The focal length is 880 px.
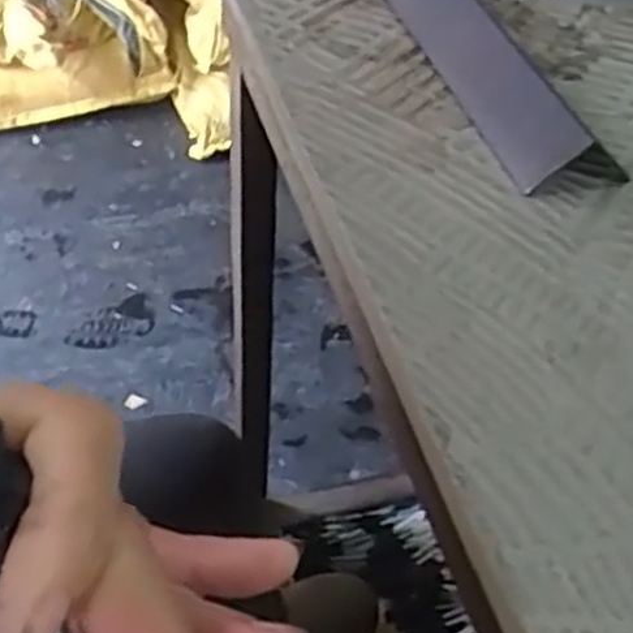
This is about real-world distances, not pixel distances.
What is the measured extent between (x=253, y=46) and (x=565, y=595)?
310 millimetres

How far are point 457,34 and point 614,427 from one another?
0.225 m

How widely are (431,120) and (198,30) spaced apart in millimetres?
1356

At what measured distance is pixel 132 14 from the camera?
1.614 metres

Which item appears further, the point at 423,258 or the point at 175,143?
the point at 175,143

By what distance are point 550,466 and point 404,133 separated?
0.568ft

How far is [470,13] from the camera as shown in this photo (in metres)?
0.430

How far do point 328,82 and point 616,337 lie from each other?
0.184 metres

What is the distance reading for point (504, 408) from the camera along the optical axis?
0.290 metres

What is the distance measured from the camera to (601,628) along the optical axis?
9.56 inches

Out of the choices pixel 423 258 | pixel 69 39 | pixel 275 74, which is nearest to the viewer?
pixel 423 258

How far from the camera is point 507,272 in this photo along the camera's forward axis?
0.334 metres

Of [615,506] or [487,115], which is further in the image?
[487,115]

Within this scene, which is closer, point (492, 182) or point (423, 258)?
point (423, 258)

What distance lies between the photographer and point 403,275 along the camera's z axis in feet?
1.073

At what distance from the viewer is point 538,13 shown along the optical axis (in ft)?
1.560

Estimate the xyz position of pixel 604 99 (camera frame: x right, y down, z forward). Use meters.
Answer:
(0.140, -0.105, 0.419)

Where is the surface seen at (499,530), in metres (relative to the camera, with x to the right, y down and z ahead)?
(0.053, 0.061, 0.260)

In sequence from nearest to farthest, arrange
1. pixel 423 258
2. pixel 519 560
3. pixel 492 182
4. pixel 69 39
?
pixel 519 560 < pixel 423 258 < pixel 492 182 < pixel 69 39

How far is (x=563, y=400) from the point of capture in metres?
0.294

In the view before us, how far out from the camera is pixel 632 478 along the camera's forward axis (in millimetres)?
274

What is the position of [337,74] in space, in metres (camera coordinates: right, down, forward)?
(0.010, -0.116, 0.417)

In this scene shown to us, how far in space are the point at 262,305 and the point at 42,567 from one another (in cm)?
56.8
